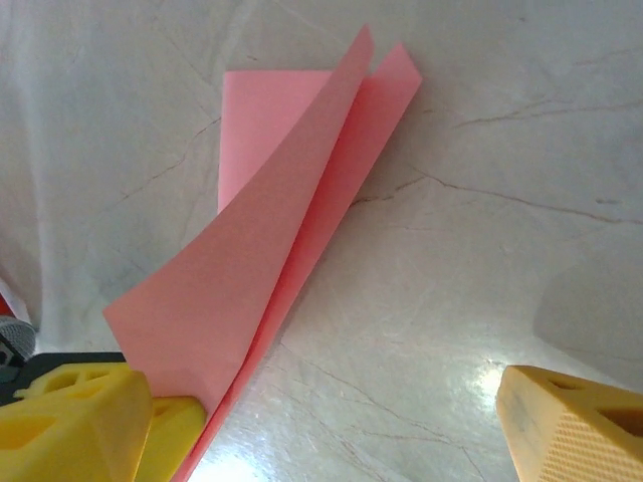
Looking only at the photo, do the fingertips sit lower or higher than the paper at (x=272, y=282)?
Lower.
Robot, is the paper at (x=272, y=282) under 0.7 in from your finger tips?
Nope.
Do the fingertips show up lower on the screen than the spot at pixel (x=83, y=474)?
Nope.
